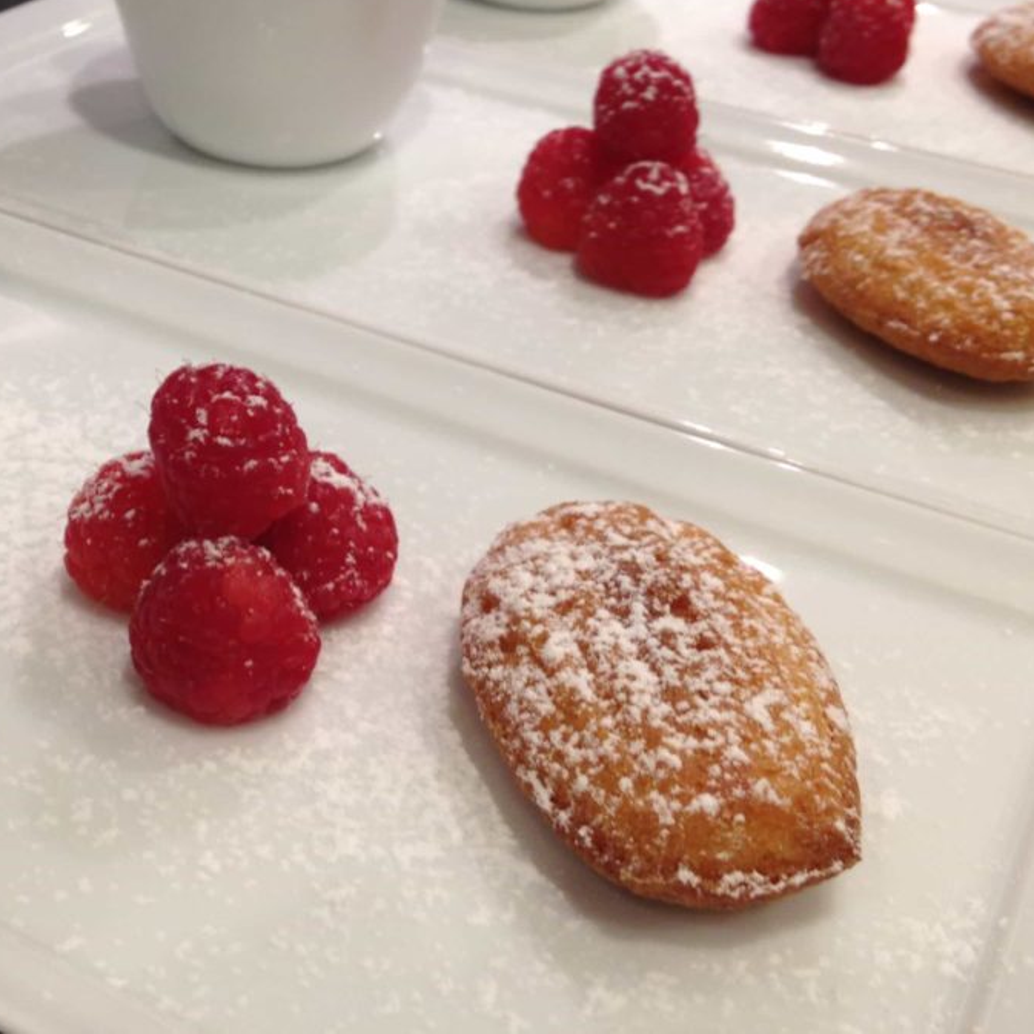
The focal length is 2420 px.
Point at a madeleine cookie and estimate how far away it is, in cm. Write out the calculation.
Position in the image: (661, 705)
Edge pixels: (503, 532), (819, 878)
Size in pixels = sqrt((819 - 503)**2 + (878 - 532)**2) = 469 px
Real size ~ 5.8 cm
Depth = focal length * real size / size in pixels = 2420 * 5.8 / 469 = 29.9 cm
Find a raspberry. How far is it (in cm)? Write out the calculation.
Position in the image: (223, 633)
Edge pixels: (149, 576), (300, 690)
Size in pixels = sqrt((300 - 149)**2 + (690 - 576)**2) = 189 px
Real size ~ 2.4 cm
Depth = focal length * real size / size in pixels = 2420 * 2.4 / 189 = 30.7 cm
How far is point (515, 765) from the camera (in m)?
0.299
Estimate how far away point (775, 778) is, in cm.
29.2
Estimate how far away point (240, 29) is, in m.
0.407
